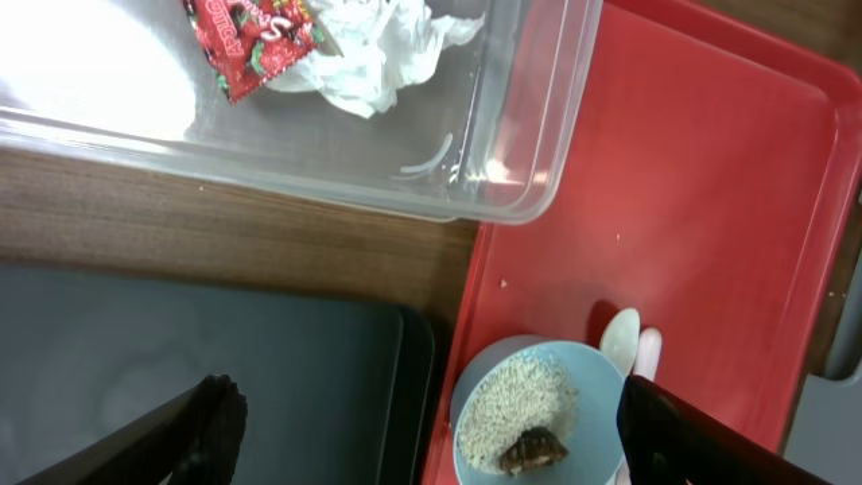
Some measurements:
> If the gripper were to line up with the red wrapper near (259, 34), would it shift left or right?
left
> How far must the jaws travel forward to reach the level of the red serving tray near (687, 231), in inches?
8.8 inches
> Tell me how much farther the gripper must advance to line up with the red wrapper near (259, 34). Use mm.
157 millimeters
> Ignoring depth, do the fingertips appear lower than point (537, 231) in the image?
yes
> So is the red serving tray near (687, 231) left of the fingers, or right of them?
right
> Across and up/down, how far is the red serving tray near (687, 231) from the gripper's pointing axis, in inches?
right 7.5 inches, down 2.4 inches
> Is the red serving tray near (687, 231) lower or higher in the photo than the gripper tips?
higher
